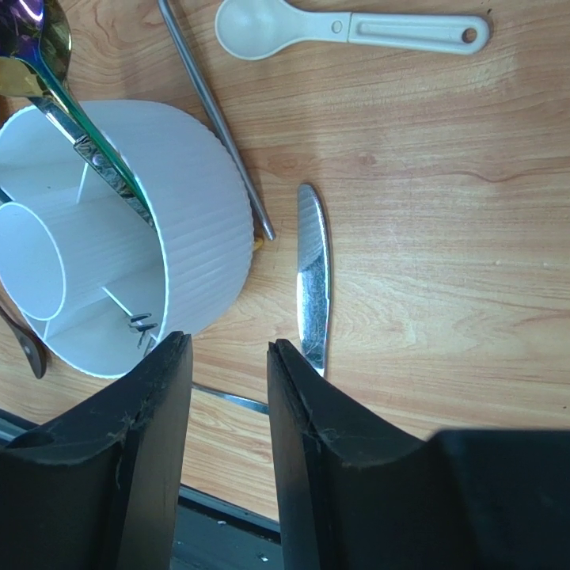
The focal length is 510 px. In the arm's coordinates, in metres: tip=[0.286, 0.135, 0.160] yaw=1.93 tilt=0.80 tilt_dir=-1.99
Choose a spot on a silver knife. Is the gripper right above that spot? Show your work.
Silver knife: at (312, 232)
Going straight down, the gripper lands at: (401, 235)
Gap right in the picture ≈ -0.049 m
Gap up in the picture ≈ -0.004 m
Picture right, in the arm's axes = (cos(yaw), sin(yaw)) = (cos(1.93), sin(1.93)) = (-0.352, 0.936)
Picture up, in the arm's axes = (-sin(yaw), cos(yaw)) = (-0.936, -0.352)
Move = gap right × picture right + gap up × picture up = -0.049 × (-0.352, 0.936) + (-0.004) × (-0.936, -0.352) = (0.021, -0.044) m
Goal = tip + move = (0.286, 0.135) + (0.021, -0.044) = (0.307, 0.091) m
Distance to move = √(0.021² + (-0.044)²) = 0.049 m
Lined up (within 0.02 m)? 0.049 ≥ 0.02, so no
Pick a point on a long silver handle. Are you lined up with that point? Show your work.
Long silver handle: at (207, 97)
Going straight down, the gripper lands at: (401, 235)
Gap right in the picture ≈ -0.118 m
Gap up in the picture ≈ 0.067 m
Picture right, in the arm's axes = (cos(yaw), sin(yaw)) = (cos(1.93), sin(1.93)) = (-0.352, 0.936)
Picture up, in the arm's axes = (-sin(yaw), cos(yaw)) = (-0.936, -0.352)
Move = gap right × picture right + gap up × picture up = -0.118 × (-0.352, 0.936) + 0.067 × (-0.936, -0.352) = (-0.021, -0.134) m
Goal = tip + move = (0.286, 0.135) + (-0.021, -0.134) = (0.265, 0.001) m
Distance to move = √((-0.021)² + (-0.134)²) = 0.136 m
Lined up (within 0.02 m)? 0.136 ≥ 0.02, so no
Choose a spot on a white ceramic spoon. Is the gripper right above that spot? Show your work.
White ceramic spoon: at (259, 24)
Going straight down, the gripper lands at: (401, 235)
Gap right in the picture ≈ -0.078 m
Gap up in the picture ≈ 0.102 m
Picture right, in the arm's axes = (cos(yaw), sin(yaw)) = (cos(1.93), sin(1.93)) = (-0.352, 0.936)
Picture up, in the arm's axes = (-sin(yaw), cos(yaw)) = (-0.936, -0.352)
Move = gap right × picture right + gap up × picture up = -0.078 × (-0.352, 0.936) + 0.102 × (-0.936, -0.352) = (-0.068, -0.109) m
Goal = tip + move = (0.286, 0.135) + (-0.068, -0.109) = (0.218, 0.026) m
Distance to move = √((-0.068)² + (-0.109)²) = 0.128 m
Lined up (within 0.02 m)? 0.128 ≥ 0.02, so no
